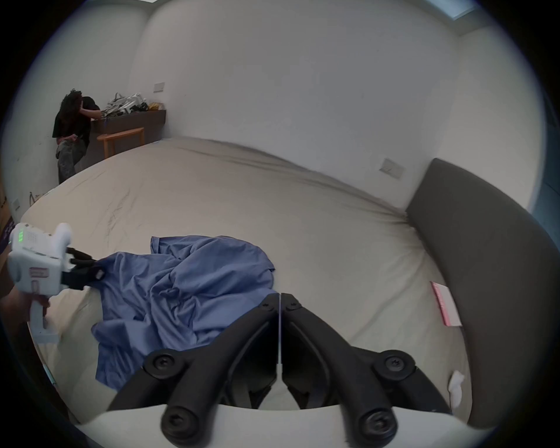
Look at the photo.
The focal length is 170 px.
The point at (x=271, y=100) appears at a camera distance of 93 cm.
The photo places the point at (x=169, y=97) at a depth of 102 cm.
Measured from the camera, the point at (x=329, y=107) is 86 cm away.
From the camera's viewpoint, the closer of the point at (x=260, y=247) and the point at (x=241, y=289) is the point at (x=241, y=289).
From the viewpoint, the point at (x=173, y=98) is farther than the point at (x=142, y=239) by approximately 70 cm.
